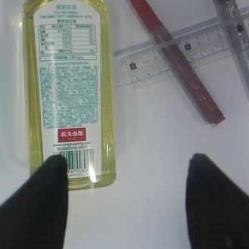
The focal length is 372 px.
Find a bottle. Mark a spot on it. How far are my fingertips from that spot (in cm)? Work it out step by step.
Where the fingertips would meet: pixel (128, 180), depth ≈ 12.0 cm
Bottle: pixel (64, 72), depth ≈ 24.4 cm
Ahead = object depth - fingertip depth = 24.4 - 12.0 = 12.4 cm
Right of the fingertips ≈ -4.0 cm
Down from the fingertips ≈ -3.8 cm
Straight-line distance = sqrt(ahead^2 + right^2 + down^2) = sqrt(12.4^2 + (-4.0)^2 + (-3.8)^2) = 13.6 cm
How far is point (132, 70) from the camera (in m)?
0.31
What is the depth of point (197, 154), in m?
0.32
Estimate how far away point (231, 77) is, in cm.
33.3
